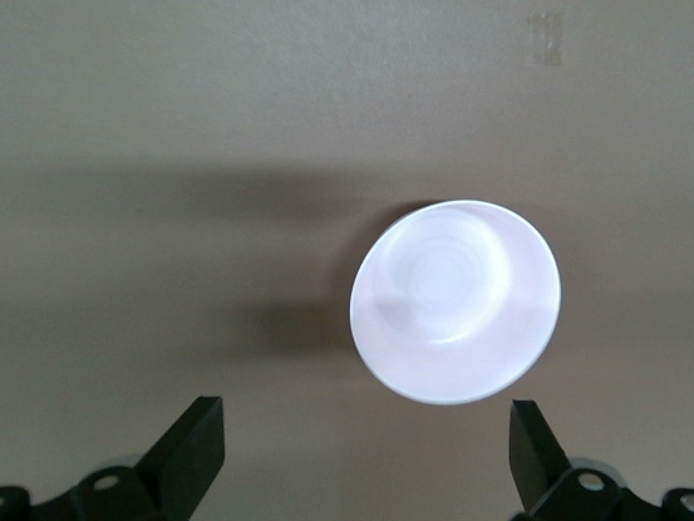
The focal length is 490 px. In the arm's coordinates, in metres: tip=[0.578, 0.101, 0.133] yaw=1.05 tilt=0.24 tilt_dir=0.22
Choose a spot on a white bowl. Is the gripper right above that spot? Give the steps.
White bowl: pixel (454, 295)
Spot straight below the gripper: (344, 266)
Gap right in the picture ≈ 0.070 m
Gap up in the picture ≈ -0.025 m
Picture right, in the arm's axes = (cos(yaw), sin(yaw)) = (cos(1.05), sin(1.05)) = (0.498, 0.867)
Picture up, in the arm's axes = (-sin(yaw), cos(yaw)) = (-0.867, 0.498)
Move = gap right × picture right + gap up × picture up = 0.070 × (0.498, 0.867) + (-0.025) × (-0.867, 0.498) = (0.057, 0.048) m
Target = tip + move = (0.578, 0.101) + (0.057, 0.048) = (0.635, 0.149) m
Length of the move = √(0.057² + 0.048²) = 0.075 m
Lined up (within 0.02 m)? 0.075 ≥ 0.02, so no
